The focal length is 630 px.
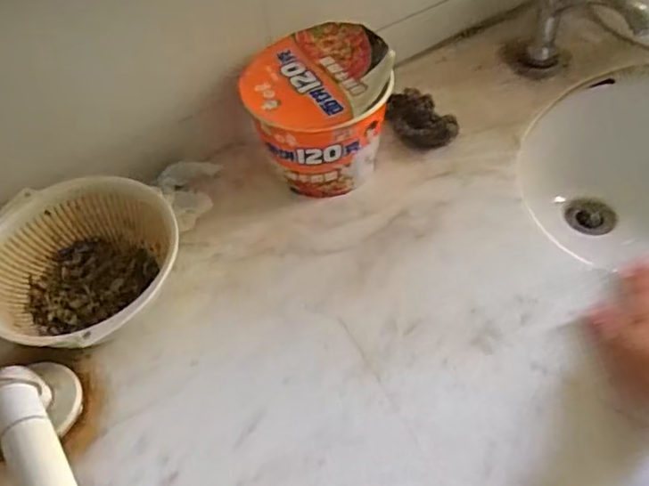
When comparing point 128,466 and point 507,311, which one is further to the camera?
point 507,311

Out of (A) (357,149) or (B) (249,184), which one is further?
(B) (249,184)

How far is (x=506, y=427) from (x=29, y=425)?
1.149ft

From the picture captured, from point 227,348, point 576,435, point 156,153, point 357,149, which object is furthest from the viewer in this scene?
point 156,153

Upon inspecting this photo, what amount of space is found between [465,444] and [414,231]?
0.215 metres

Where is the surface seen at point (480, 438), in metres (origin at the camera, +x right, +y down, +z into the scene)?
(0.120, 0.150, 0.485)

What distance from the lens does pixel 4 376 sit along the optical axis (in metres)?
0.472

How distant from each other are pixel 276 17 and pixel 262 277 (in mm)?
599

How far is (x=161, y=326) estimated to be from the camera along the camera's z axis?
1.861ft

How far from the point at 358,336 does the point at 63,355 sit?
260 millimetres

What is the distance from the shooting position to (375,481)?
0.472 metres

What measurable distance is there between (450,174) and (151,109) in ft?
2.020

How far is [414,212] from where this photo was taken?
2.074ft

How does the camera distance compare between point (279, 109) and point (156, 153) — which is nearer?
point (279, 109)

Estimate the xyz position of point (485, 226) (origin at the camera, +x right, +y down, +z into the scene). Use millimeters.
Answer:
(157, -16, 616)

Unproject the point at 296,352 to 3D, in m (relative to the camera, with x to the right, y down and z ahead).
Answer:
(-0.024, 0.095, 0.543)

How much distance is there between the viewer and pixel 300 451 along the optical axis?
19.33 inches

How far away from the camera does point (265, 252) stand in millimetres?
619

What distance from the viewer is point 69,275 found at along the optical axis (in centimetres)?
58.3

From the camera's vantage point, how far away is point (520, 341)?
0.536m

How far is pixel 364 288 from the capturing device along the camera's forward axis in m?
0.582

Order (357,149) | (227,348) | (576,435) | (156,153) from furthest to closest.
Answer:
(156,153), (357,149), (227,348), (576,435)

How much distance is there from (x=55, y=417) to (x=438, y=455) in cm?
30.3
